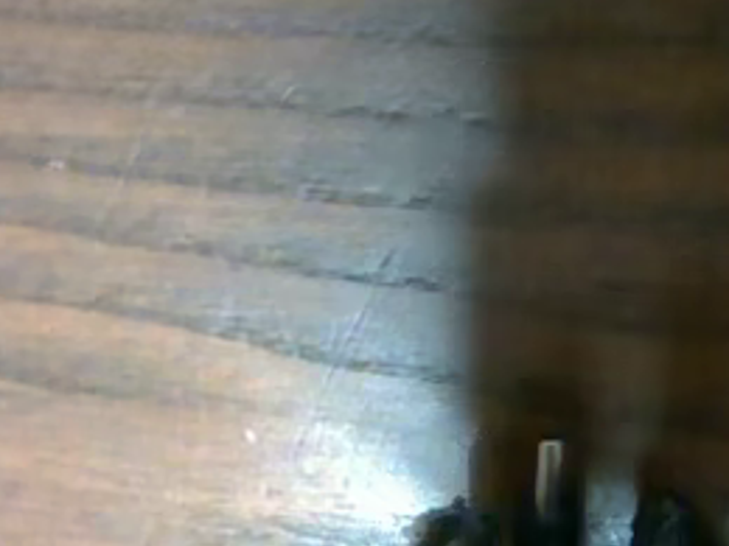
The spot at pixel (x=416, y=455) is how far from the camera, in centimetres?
The camera is 10.0 centimetres from the spot at pixel (x=416, y=455).
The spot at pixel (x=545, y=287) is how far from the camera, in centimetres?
Roughly 8.8 centimetres.
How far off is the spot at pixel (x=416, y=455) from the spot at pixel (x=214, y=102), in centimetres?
I get 4.2 centimetres.
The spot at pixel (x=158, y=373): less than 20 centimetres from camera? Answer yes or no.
Yes.
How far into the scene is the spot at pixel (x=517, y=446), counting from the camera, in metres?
It's 0.095 metres away.
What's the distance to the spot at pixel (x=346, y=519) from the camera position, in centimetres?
Somewhere near 10.6 centimetres.
